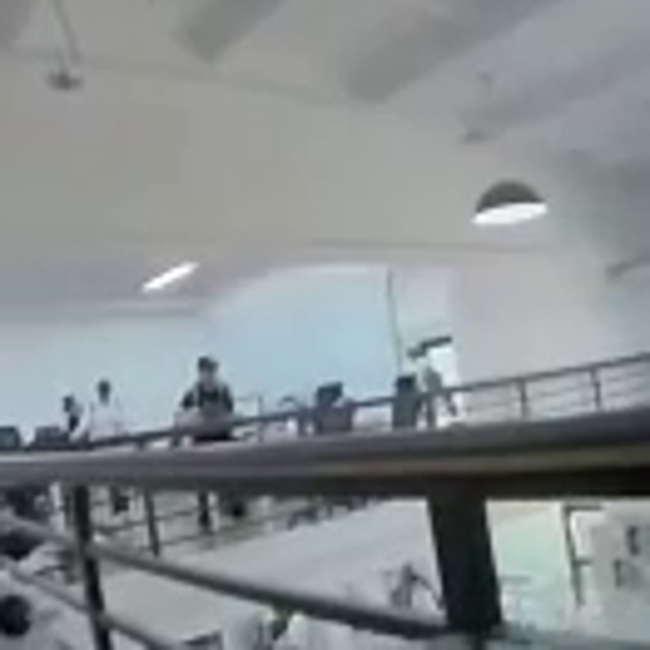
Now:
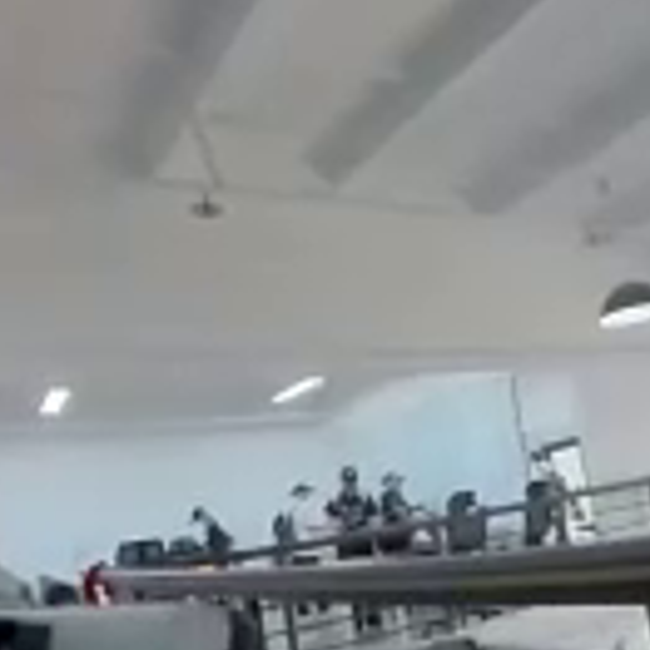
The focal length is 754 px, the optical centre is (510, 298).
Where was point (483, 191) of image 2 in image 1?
[361, 79]
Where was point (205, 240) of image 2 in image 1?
[63, 116]
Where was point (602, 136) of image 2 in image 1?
[487, 30]
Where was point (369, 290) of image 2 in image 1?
[236, 175]
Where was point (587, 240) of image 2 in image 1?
[466, 136]
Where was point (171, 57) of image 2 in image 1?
out of view
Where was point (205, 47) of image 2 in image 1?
out of view
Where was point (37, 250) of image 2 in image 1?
out of view
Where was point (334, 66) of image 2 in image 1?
out of view
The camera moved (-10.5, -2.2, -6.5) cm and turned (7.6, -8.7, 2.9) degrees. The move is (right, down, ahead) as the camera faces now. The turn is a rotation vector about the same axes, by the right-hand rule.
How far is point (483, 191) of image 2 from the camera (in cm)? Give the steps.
Match in image 1: (361, 79)
Lens distortion: too large to triangulate
Estimated depth ~ 576.5 cm
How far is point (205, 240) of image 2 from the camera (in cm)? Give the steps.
Match in image 1: (63, 116)
Lens distortion: too large to triangulate
Estimated depth ~ 487.2 cm
